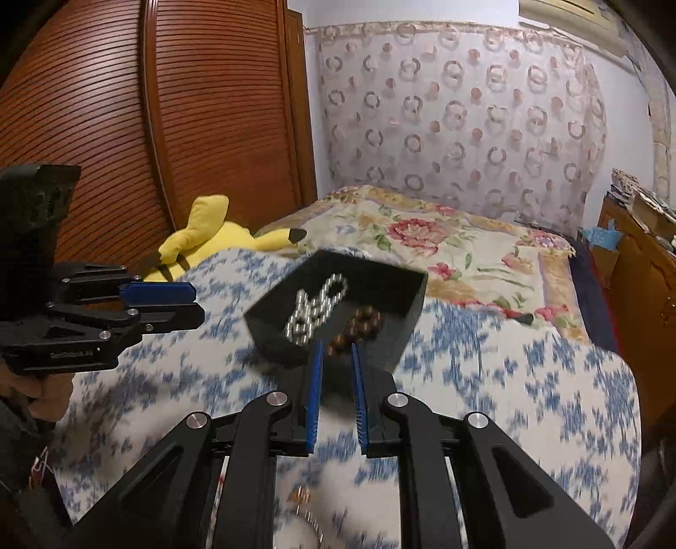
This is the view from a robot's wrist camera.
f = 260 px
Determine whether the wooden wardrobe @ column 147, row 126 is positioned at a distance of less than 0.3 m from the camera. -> No.
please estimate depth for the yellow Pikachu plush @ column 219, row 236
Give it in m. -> ~0.658 m.
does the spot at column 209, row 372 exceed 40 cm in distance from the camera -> No.
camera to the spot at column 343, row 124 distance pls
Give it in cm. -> ~189.1 cm.
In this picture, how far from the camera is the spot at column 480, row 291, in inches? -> ~28.3 in.
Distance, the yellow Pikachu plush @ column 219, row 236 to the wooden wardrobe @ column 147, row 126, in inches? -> ~19.5 in.
